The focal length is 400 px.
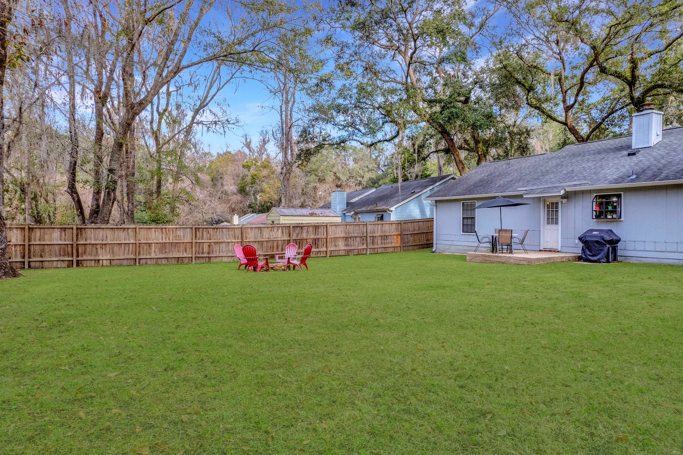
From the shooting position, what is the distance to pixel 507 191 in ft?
50.0

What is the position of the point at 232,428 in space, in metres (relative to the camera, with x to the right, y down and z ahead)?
(-0.73, 1.34, 2.64)

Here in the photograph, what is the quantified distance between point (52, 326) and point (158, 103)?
19.7 metres

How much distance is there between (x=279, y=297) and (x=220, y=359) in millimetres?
3339

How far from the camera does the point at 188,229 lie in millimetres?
14570

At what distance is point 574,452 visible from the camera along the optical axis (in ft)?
7.72

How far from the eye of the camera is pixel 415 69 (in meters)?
23.6

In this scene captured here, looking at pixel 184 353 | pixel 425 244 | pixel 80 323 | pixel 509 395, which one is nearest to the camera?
pixel 509 395

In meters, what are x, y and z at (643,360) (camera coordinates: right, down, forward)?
(2.89, 1.27, 3.78)

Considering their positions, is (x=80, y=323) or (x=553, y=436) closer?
(x=553, y=436)

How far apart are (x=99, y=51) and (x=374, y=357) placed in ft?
33.0

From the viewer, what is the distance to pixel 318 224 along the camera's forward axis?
657 inches

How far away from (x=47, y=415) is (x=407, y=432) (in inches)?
100

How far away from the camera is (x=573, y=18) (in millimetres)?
19094

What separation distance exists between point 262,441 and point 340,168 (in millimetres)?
44316

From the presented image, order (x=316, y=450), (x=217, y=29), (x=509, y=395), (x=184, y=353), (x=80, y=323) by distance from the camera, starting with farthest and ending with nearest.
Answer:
(x=217, y=29), (x=80, y=323), (x=184, y=353), (x=509, y=395), (x=316, y=450)

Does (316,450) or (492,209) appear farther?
(492,209)

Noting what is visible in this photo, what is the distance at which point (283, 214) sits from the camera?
2361cm

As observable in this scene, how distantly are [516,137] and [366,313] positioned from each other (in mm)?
22324

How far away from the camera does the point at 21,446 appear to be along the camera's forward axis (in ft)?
7.99

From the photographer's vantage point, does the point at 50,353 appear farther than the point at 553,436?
Yes

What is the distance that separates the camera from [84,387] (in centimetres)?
331

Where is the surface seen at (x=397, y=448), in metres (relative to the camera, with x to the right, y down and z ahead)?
(0.34, 1.35, 2.41)
